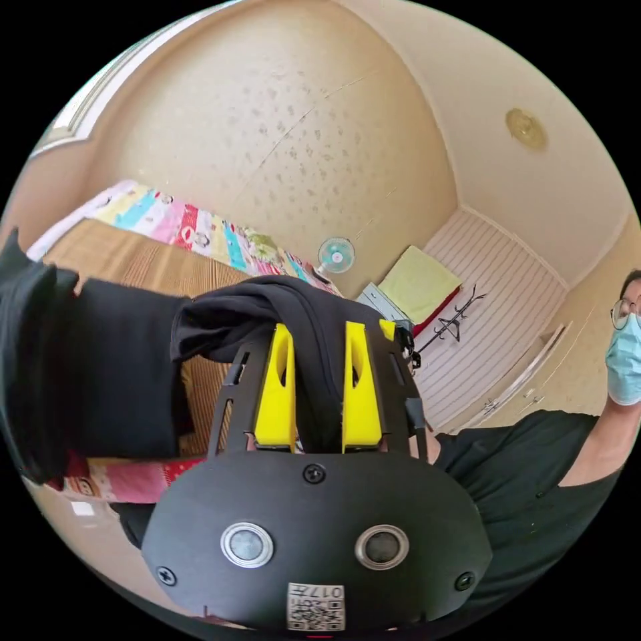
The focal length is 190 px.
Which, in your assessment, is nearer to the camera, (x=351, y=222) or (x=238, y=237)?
(x=238, y=237)

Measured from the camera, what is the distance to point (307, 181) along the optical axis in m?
1.793

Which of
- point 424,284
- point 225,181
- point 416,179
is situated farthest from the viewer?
point 424,284

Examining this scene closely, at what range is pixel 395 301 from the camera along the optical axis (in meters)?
3.424

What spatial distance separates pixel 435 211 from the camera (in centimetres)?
283.8

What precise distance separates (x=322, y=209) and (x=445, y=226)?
280.0cm

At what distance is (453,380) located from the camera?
2.981 metres

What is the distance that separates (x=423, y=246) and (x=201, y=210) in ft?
12.950

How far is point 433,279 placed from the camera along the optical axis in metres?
3.011

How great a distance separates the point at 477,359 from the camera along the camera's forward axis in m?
2.729

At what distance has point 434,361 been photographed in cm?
321.9

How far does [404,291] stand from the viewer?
3.322m

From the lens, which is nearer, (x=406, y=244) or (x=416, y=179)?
(x=416, y=179)

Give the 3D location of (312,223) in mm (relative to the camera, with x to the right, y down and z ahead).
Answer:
(-149, -1371, 2241)

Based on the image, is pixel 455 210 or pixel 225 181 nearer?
pixel 225 181

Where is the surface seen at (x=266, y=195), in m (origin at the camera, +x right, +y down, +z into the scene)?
(-0.635, -1.460, 1.725)

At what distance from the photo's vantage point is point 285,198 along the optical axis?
1846mm

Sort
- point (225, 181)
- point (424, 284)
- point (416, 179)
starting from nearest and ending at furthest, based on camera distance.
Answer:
1. point (225, 181)
2. point (416, 179)
3. point (424, 284)

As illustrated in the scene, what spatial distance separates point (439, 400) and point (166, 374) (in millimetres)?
4004

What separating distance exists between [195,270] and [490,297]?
411.1 centimetres

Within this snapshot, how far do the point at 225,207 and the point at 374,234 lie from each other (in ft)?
7.314

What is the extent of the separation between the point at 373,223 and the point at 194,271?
264.1 centimetres

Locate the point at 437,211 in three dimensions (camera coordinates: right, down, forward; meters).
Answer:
(2.191, -2.273, 2.856)
